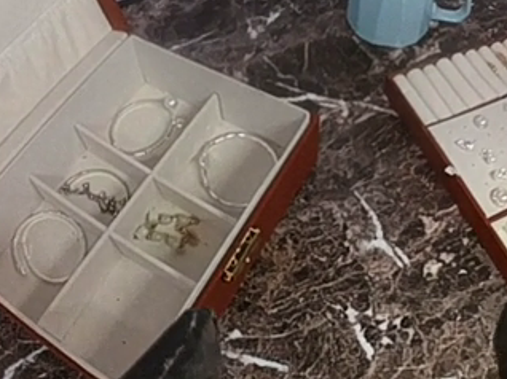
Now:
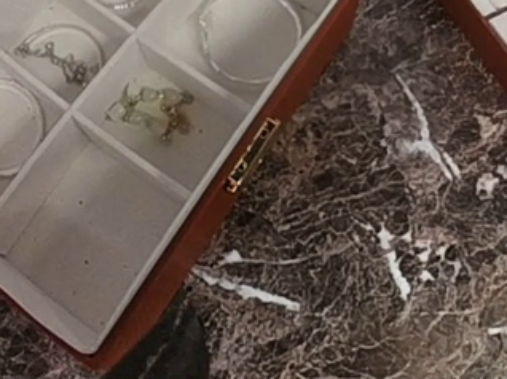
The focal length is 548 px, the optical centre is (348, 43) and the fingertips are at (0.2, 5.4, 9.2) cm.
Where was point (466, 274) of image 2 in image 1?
[419, 338]
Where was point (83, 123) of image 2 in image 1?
[118, 240]
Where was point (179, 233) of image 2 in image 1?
[189, 308]
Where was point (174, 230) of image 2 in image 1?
[186, 308]
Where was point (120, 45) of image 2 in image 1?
[141, 183]
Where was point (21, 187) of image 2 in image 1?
[71, 289]
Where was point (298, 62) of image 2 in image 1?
[272, 185]
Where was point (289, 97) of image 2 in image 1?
[268, 211]
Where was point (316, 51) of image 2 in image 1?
[285, 176]
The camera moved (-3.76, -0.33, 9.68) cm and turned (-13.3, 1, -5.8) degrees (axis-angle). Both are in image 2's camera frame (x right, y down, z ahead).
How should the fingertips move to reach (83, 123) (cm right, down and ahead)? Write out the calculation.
Same point in image 1: (118, 240)
Lens distortion: too large to triangulate
Depth ≈ 24.2 cm
Right of the camera ≈ -12.8 cm
Down from the camera ≈ 3.9 cm
From the fingertips = (right, down, depth) − fingertips = (-12.8, 3.9, 24.2) − (0.2, 5.4, 9.2) = (-13.0, -1.5, 15.0) cm
Between the fingers? no
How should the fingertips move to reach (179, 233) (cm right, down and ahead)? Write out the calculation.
Same point in image 1: (189, 308)
Lens distortion: too large to triangulate
Depth ≈ 20.7 cm
Right of the camera ≈ -6.9 cm
Down from the camera ≈ 7.7 cm
From the fingertips = (right, down, depth) − fingertips = (-6.9, 7.7, 20.7) − (0.2, 5.4, 9.2) = (-7.1, 2.3, 11.5) cm
Between the fingers? no
